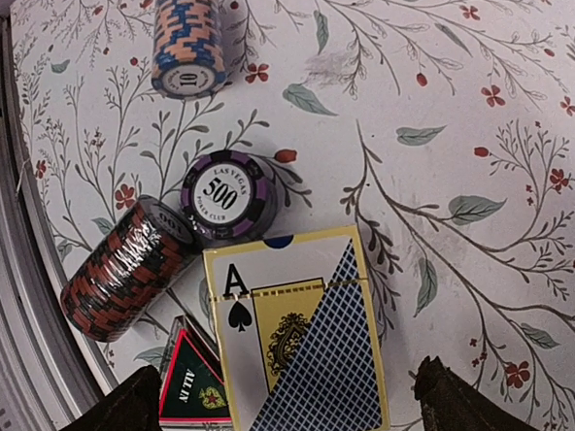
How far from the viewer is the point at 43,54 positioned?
0.221m

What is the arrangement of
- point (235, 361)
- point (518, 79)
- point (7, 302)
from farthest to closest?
point (7, 302) → point (518, 79) → point (235, 361)

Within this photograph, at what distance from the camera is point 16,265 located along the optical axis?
187mm

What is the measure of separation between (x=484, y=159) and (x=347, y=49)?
9.5 centimetres

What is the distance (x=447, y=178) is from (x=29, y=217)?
279 millimetres

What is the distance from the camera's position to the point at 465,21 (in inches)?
6.22

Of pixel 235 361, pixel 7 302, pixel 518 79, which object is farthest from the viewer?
pixel 7 302

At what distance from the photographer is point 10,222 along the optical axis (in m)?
0.197

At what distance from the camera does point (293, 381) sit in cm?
12.0

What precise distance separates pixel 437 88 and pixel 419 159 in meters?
0.043

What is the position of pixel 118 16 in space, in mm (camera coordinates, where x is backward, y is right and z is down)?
(-207, -134, -158)

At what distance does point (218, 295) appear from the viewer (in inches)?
5.08

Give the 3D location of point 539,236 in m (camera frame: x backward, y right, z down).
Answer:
(-0.134, 0.127, 0.010)

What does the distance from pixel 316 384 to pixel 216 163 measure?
102 millimetres

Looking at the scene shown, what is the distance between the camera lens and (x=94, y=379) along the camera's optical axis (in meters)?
0.170

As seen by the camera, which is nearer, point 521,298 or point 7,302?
point 521,298

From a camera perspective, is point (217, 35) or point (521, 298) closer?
point (521, 298)

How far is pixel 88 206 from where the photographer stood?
18.1 cm

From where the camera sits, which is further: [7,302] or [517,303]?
[7,302]

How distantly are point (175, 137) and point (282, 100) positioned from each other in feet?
0.207

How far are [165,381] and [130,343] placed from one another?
0.102 feet

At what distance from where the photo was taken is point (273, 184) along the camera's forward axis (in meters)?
0.157

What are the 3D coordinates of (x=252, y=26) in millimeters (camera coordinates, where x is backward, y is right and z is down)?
(-181, -22, -116)
